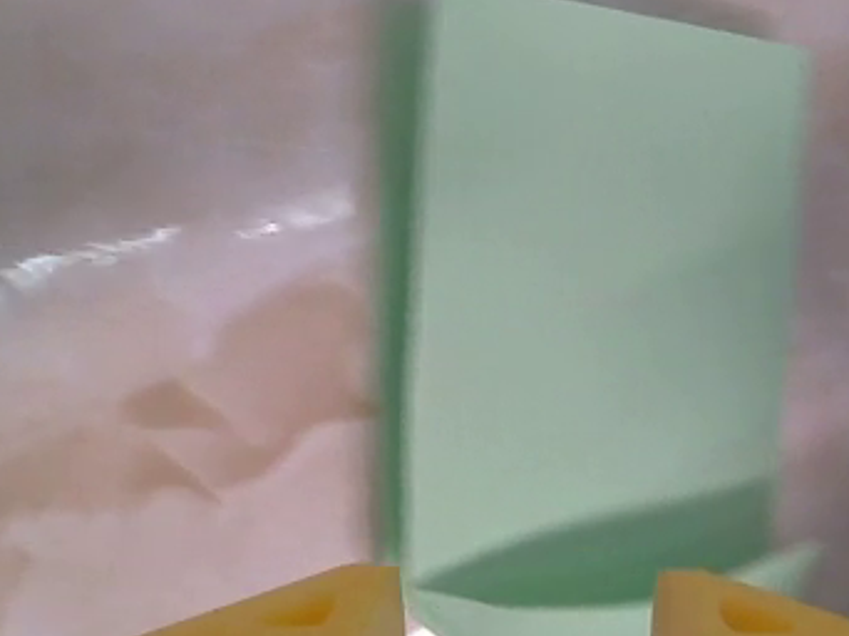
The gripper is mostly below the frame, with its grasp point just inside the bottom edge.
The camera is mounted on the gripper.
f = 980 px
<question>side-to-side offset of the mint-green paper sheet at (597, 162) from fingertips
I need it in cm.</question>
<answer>For the mint-green paper sheet at (597, 162): 1.3 centimeters to the right.</answer>
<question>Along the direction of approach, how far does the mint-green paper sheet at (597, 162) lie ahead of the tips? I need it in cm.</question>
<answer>11.0 centimeters more.</answer>
